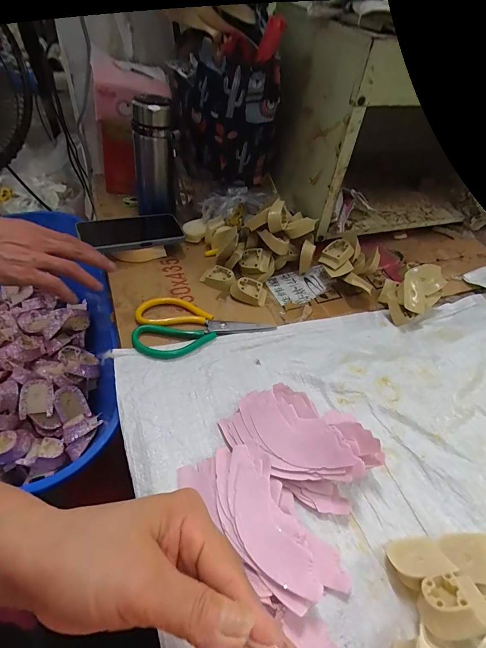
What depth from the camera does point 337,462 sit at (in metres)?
0.327

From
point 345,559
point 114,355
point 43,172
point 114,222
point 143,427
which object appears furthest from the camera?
point 43,172

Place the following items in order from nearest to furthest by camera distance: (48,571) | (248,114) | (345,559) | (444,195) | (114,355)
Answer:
1. (48,571)
2. (345,559)
3. (114,355)
4. (248,114)
5. (444,195)

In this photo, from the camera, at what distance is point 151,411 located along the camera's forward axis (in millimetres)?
390

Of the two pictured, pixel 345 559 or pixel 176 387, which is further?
pixel 176 387

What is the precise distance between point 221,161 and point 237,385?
0.405 meters

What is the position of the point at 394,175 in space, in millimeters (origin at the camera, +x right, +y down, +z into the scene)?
(339, -333, 758)

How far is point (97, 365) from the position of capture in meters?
0.542

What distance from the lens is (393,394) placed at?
1.398ft

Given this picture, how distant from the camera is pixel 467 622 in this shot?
25.1cm

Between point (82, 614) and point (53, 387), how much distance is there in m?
0.440

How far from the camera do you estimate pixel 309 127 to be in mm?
554

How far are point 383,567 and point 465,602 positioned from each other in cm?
7.3

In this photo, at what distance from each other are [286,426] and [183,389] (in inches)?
5.26

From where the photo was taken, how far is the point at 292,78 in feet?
1.683

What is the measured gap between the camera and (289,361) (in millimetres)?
458

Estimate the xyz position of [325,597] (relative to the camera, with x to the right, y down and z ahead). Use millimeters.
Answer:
(71, 235, 291)

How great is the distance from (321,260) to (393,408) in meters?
0.263

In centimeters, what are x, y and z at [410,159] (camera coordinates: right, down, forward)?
(38.4, -37.8, 77.8)

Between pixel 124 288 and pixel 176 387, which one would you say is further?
pixel 124 288

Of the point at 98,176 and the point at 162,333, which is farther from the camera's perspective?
the point at 98,176

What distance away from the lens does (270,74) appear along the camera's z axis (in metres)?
0.470

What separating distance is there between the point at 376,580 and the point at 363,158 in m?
0.775
